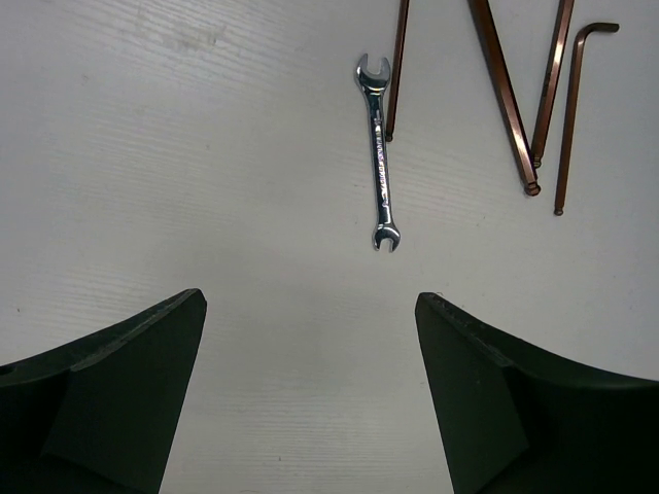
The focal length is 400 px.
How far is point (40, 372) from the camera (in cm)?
7.2
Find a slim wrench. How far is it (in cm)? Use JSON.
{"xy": [598, 26], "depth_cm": 29.5}
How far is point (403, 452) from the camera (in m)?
0.349
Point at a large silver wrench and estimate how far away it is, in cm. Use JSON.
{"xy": [374, 84], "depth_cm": 26.8}
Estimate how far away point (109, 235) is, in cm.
25.1
